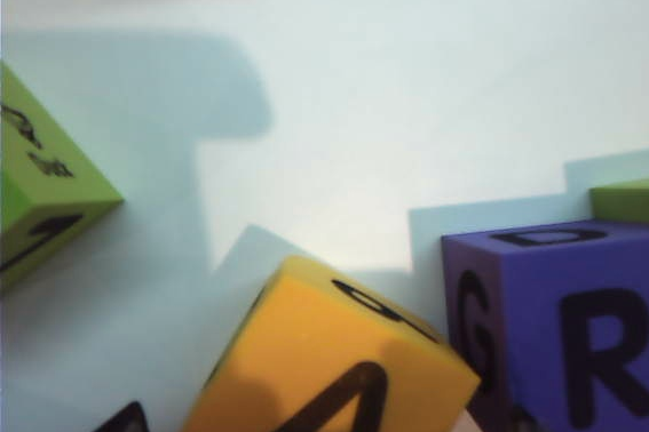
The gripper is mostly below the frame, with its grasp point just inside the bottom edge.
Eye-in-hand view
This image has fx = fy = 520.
Give the lateral move that would center the gripper on the green block located at (x=54, y=192).
a) 5.8 cm to the right b) 5.8 cm to the left
b)
What advance is still needed to bring the fingertips level with the green block located at (x=54, y=192)?
a) 3.3 cm b) 0.4 cm c) 0.8 cm d) 1.6 cm
a)
Which vertical way does the arm shift, in its camera's picture, to aim straight at the green block located at (x=54, y=192)?
a) down b) up
b)
